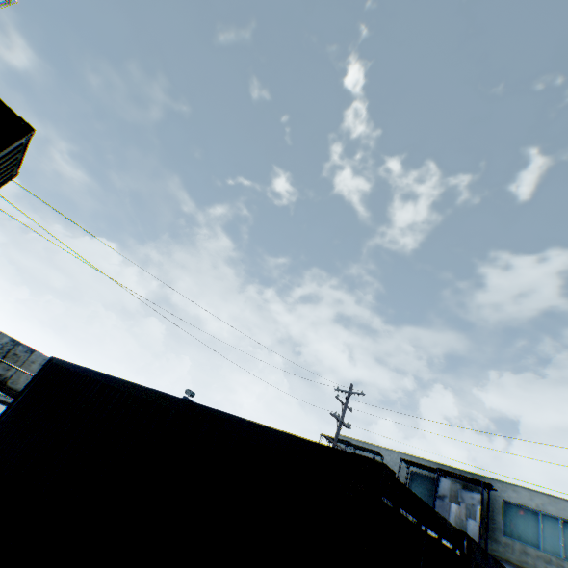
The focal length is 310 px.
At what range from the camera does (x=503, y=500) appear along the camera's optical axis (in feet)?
77.9

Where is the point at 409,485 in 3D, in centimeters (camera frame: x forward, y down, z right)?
(2772, 1821, 1127)

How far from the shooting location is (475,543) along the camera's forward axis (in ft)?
12.5

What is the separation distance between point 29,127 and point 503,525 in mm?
34172

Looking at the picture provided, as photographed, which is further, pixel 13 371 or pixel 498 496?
pixel 498 496

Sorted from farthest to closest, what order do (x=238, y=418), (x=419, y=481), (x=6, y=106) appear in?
(x=419, y=481) > (x=6, y=106) > (x=238, y=418)

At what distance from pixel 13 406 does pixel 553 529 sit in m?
32.3

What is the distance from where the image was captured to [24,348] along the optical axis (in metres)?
22.3

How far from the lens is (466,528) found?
71.5ft

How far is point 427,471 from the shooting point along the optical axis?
2753cm

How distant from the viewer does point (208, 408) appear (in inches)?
157

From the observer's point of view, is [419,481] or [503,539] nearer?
[503,539]

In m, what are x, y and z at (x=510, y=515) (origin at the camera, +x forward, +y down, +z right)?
(23.00, 17.24, 16.81)

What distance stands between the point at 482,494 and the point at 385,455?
909 centimetres

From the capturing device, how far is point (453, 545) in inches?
134

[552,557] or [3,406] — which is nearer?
[3,406]

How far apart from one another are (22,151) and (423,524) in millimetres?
9116

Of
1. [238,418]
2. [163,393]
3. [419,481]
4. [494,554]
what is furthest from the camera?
[419,481]

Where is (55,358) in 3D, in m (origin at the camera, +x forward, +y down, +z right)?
(10.26, 2.55, -7.80)

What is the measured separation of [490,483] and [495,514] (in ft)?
10.0

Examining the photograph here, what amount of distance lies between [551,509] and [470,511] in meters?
5.47

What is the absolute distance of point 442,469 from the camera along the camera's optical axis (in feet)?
81.6

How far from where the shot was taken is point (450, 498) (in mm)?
23356
